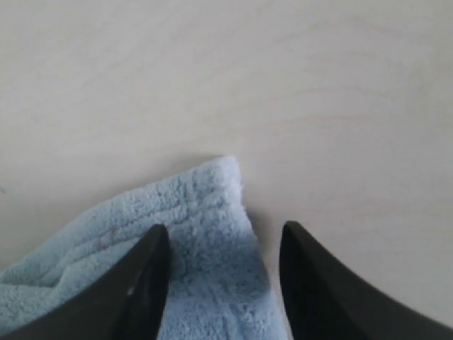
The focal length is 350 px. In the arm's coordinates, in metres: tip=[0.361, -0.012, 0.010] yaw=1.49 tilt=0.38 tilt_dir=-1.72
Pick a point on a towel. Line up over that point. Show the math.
Towel: at (206, 213)
Where the gripper would land: (226, 246)
Error right in the picture ~ -0.009 m
Error up in the picture ~ 0.009 m
Picture right, in the arm's axes = (cos(yaw), sin(yaw)) = (cos(1.49), sin(1.49)) = (0.081, 0.997)
Picture up, in the arm's axes = (-sin(yaw), cos(yaw)) = (-0.997, 0.081)
Move = error right * picture right + error up * picture up = -0.009 * (0.081, 0.997) + 0.009 * (-0.997, 0.081) = (-0.010, -0.008) m
Goal = tip + move = (0.361, -0.012) + (-0.010, -0.008) = (0.351, -0.020) m
Length of the move = sqrt((-0.010)**2 + (-0.008)**2) = 0.013 m
Lined up to begin with (within 0.02 m)? 0.013 < 0.02, so yes
